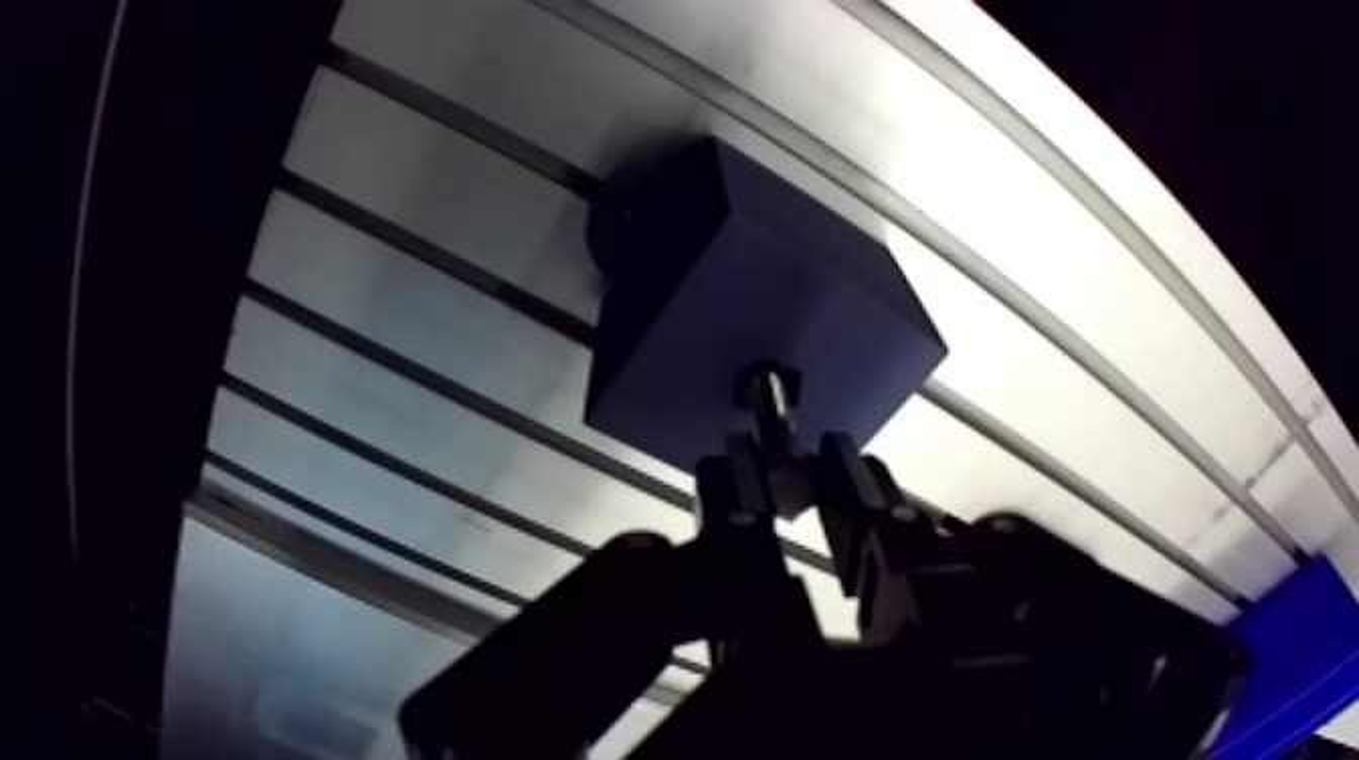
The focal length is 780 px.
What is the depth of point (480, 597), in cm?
36.9
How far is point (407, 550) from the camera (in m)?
0.358
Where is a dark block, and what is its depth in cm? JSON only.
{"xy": [757, 281], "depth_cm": 19.3}
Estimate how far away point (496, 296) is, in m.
0.278
